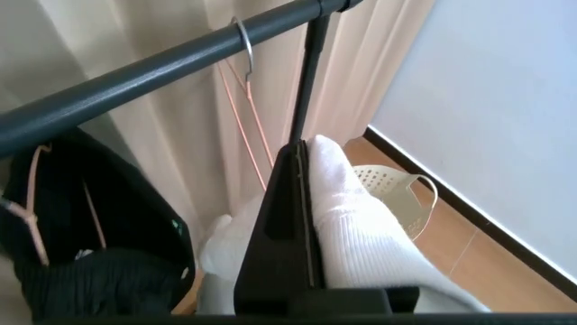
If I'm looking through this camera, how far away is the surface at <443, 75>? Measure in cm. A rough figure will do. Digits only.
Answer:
125
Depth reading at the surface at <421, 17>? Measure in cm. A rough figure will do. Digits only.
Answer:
114
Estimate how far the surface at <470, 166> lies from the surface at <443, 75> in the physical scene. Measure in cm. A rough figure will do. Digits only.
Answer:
47
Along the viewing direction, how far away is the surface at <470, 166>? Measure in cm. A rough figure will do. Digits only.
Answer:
140
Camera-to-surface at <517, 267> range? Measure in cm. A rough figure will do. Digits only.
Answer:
142
